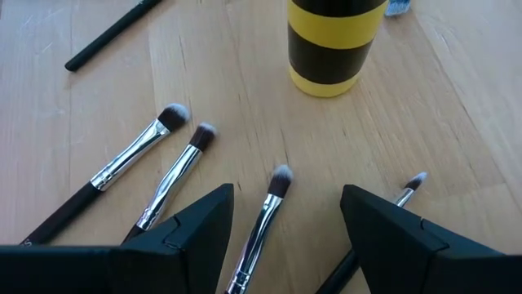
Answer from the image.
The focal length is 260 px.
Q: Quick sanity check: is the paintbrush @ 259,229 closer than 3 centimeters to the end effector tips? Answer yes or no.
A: Yes.
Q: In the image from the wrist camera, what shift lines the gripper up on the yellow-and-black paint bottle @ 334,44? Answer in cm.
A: 1.4 right; 5.8 up
